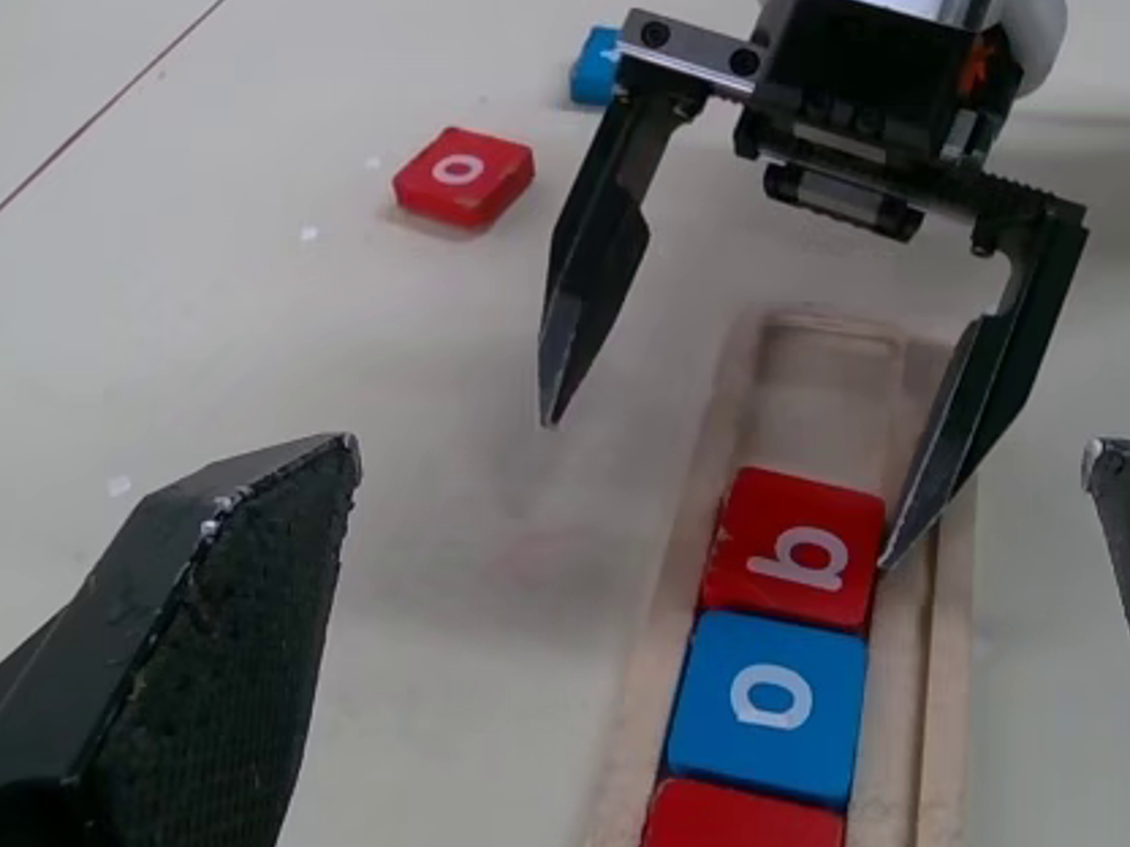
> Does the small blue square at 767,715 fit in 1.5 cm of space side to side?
no
